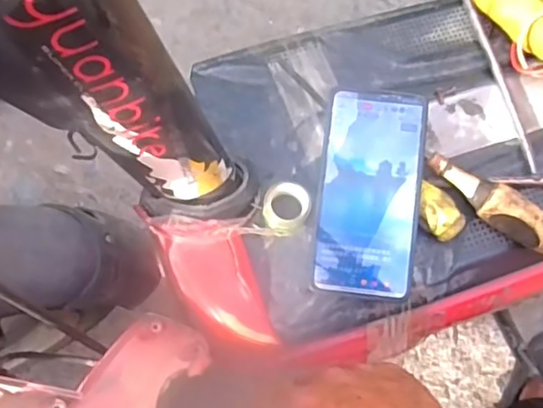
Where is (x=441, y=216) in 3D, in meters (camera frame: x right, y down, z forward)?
(0.131, 0.010, 0.456)

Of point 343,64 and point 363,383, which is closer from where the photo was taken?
point 363,383

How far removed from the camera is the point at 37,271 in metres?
0.470

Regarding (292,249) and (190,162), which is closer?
(190,162)

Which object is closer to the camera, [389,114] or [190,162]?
[190,162]

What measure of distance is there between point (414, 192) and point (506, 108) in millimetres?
137

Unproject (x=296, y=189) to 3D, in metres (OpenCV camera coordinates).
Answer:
(0.019, -0.011, 0.464)

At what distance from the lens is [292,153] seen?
0.494 meters

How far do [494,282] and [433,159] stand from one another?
0.115m

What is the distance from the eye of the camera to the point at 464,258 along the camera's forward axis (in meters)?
0.471

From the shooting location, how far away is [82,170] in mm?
891

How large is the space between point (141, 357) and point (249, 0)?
698 millimetres

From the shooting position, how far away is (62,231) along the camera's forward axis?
497mm

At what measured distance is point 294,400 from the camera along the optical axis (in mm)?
349

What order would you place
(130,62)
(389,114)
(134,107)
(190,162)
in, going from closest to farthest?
(130,62)
(134,107)
(190,162)
(389,114)

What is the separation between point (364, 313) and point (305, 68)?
0.214 meters

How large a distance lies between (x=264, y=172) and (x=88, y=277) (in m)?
0.174

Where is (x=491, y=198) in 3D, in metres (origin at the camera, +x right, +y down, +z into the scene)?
(0.170, -0.004, 0.458)

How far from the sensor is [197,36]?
3.203 ft

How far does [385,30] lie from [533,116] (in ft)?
0.498

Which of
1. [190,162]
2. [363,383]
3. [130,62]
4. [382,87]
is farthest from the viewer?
[382,87]

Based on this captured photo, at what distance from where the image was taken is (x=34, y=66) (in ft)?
0.827

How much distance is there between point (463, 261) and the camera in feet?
1.544
